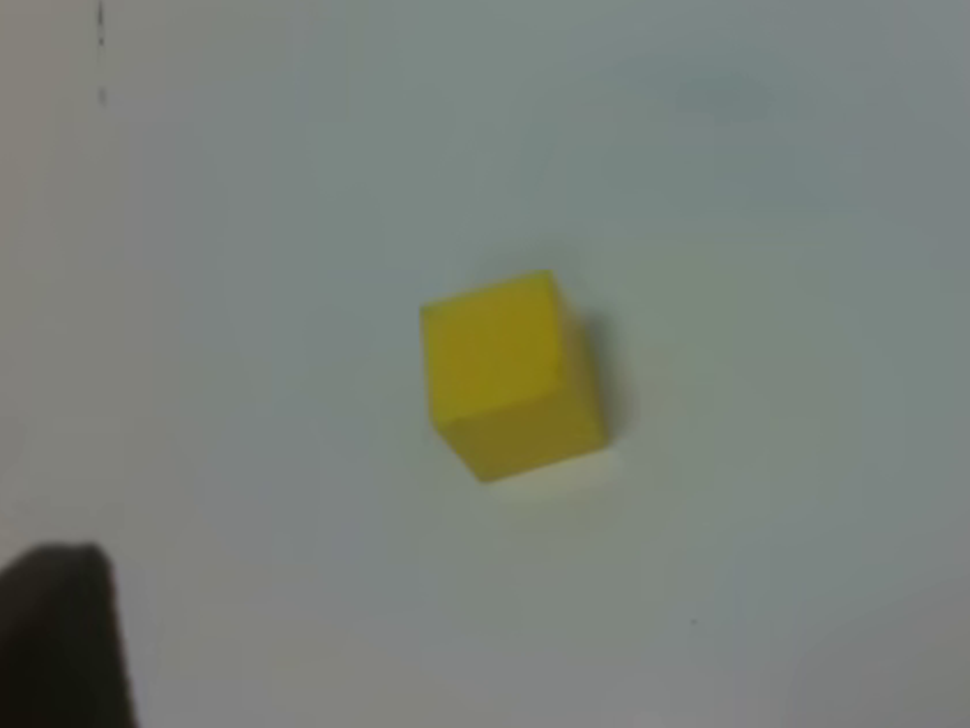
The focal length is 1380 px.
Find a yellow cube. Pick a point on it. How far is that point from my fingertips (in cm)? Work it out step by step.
Where the fingertips would meet: at (616, 597), depth ≈ 12.0 cm
Yellow cube: at (508, 374), depth ≈ 38.8 cm
Ahead = object depth - fingertip depth = 38.8 - 12.0 = 26.8 cm
Right of the fingertips ≈ -2.0 cm
Down from the fingertips ≈ 0.7 cm
Total distance = √(ahead² + right² + down²) = √(26.8² + (-2.0)² + 0.7²) = 26.9 cm
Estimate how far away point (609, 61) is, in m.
0.519
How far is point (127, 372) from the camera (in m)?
0.486
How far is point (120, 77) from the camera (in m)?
0.584
